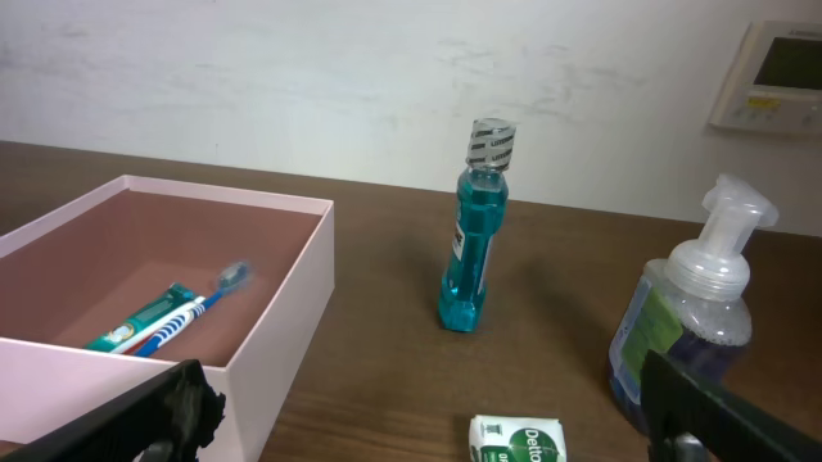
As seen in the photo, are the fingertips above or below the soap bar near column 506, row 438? above
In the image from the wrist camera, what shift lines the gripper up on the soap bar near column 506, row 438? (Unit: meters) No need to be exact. 0.06 to the right, 0.14 down
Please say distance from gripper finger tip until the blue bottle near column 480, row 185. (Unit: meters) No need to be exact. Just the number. 0.22
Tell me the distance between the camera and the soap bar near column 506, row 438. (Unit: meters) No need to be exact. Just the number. 0.24
